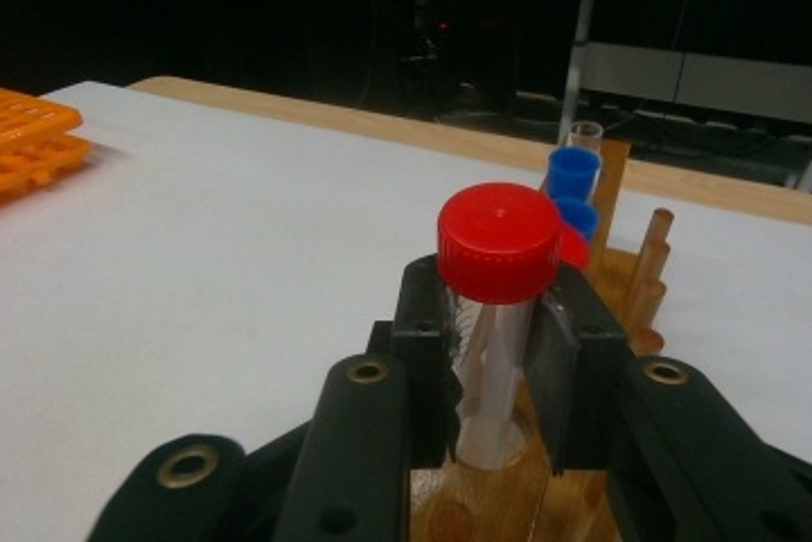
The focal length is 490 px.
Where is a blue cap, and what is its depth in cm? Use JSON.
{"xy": [574, 163], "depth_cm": 16.2}
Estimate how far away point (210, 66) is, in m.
1.56
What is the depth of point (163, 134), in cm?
47.5
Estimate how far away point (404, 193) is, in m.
0.39
